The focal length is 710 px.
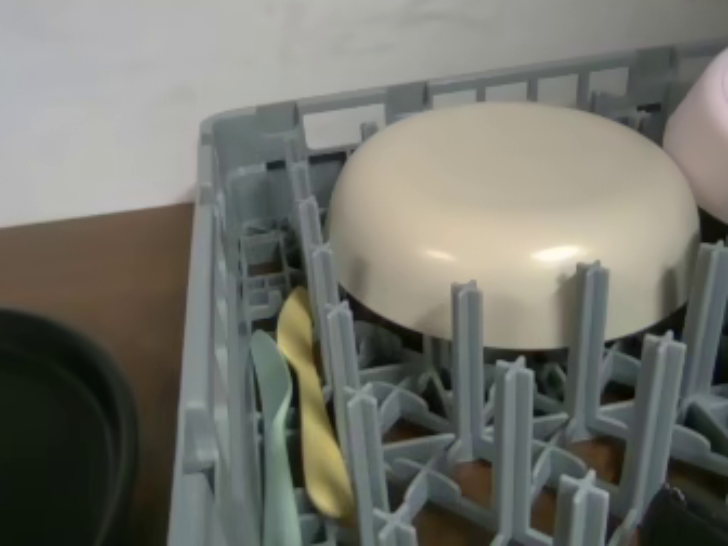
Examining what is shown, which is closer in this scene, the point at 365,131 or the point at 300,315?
the point at 300,315

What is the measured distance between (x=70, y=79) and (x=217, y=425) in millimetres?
436

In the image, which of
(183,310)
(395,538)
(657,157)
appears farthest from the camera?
(183,310)

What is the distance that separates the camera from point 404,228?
33.6cm

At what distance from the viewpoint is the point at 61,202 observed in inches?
23.95

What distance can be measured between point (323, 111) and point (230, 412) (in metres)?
0.304

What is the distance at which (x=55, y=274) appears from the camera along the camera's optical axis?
1.723 feet

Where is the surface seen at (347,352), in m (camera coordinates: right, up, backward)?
(-0.007, -0.032, -0.288)

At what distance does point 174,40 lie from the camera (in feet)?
1.814

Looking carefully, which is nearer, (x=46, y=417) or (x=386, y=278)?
(x=386, y=278)

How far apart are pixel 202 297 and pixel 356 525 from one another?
108mm

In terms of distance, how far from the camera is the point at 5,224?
612 mm

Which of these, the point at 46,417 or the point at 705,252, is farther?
the point at 46,417

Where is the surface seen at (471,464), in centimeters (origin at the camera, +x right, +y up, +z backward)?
(4.7, -8.5, -31.7)

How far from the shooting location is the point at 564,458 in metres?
0.297

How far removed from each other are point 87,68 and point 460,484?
1.464 feet

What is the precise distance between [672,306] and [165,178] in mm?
432

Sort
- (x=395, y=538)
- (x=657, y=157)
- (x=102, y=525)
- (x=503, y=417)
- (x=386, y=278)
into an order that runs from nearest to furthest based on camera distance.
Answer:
(x=395, y=538) → (x=503, y=417) → (x=102, y=525) → (x=386, y=278) → (x=657, y=157)

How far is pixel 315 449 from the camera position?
0.301 meters

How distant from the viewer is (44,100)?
56.3cm

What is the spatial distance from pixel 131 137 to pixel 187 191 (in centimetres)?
6.7

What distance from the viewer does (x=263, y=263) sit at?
1.649 feet

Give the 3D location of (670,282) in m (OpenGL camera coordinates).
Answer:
(0.139, -0.004, -0.331)
